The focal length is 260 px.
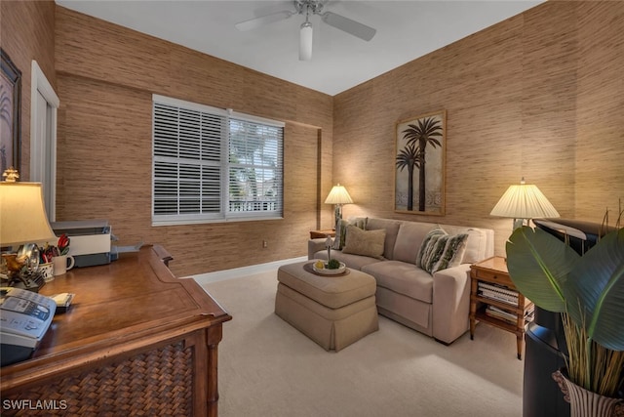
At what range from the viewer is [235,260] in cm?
400

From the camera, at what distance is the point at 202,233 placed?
3.71 metres

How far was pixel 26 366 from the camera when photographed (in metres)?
0.68

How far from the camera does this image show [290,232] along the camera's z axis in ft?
15.2

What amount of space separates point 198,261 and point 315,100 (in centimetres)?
331

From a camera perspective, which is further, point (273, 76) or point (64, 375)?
point (273, 76)

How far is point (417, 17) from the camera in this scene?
2.74 meters

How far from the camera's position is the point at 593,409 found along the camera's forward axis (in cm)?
86

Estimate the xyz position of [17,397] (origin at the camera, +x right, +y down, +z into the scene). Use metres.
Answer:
(-0.78, 0.50, 0.70)

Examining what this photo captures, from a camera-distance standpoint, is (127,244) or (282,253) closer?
(127,244)

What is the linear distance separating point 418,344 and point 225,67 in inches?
162

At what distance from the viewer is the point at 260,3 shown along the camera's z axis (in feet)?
8.51

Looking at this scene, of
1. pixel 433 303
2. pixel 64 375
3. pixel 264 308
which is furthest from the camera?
pixel 264 308

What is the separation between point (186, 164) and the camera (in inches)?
144

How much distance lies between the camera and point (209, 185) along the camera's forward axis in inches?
152

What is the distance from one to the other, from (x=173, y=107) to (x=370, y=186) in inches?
121

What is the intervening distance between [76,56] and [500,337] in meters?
5.02

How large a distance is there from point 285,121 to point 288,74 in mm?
707

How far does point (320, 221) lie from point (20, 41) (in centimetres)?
404

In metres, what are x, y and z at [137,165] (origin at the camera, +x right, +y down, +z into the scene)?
(-2.13, -0.53, 3.24)

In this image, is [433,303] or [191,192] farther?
[191,192]

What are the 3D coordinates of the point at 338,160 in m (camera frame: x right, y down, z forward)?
(0.50, -0.88, 4.89)

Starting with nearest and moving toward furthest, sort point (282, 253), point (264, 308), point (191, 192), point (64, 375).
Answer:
point (64, 375) → point (264, 308) → point (191, 192) → point (282, 253)
